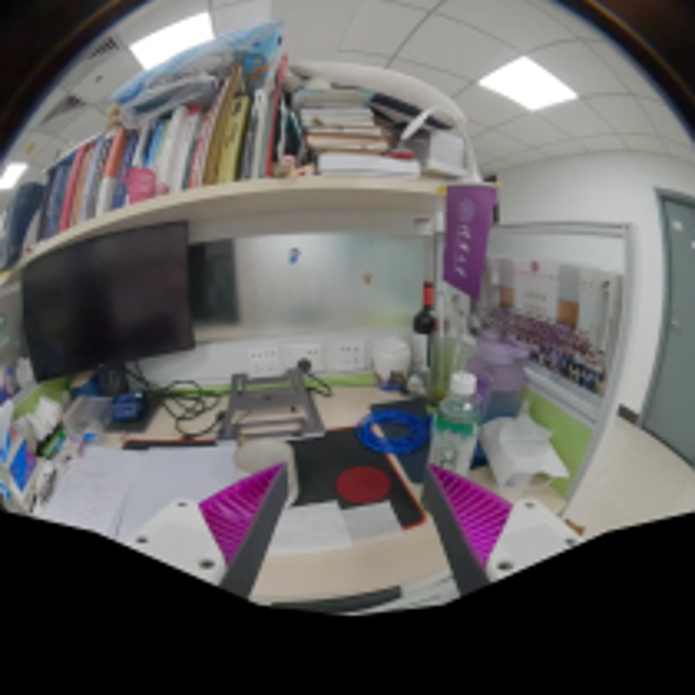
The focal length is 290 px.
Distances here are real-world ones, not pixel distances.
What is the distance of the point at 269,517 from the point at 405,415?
559mm

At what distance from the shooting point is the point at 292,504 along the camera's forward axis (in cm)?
38.8

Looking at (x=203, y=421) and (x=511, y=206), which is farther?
(x=511, y=206)

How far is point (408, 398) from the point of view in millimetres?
721

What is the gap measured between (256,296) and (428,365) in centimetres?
48.9

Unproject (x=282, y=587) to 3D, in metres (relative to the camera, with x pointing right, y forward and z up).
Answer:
(-0.080, 0.250, -0.289)

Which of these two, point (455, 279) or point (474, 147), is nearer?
point (455, 279)

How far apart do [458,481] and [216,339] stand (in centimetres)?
73.4

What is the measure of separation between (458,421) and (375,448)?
0.252m

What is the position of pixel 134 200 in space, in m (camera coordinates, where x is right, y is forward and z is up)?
(-0.405, 0.374, 0.281)

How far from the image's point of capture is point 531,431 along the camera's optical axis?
0.370m

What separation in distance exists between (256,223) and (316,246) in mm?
165

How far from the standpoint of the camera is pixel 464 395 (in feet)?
1.023

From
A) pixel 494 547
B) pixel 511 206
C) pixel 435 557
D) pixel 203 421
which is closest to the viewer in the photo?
pixel 494 547

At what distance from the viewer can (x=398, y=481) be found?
0.439 m

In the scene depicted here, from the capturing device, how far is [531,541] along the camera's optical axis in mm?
63

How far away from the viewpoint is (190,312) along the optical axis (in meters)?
0.622

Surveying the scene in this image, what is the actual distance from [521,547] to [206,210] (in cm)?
65.2

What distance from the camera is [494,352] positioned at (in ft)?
1.387

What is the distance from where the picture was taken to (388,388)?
73.6 centimetres

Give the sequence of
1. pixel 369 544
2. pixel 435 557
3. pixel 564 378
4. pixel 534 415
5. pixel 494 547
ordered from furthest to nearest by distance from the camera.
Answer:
1. pixel 534 415
2. pixel 564 378
3. pixel 369 544
4. pixel 435 557
5. pixel 494 547

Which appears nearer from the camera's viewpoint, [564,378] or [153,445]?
[564,378]

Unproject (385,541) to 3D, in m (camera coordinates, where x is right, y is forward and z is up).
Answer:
(0.050, 0.322, -0.259)
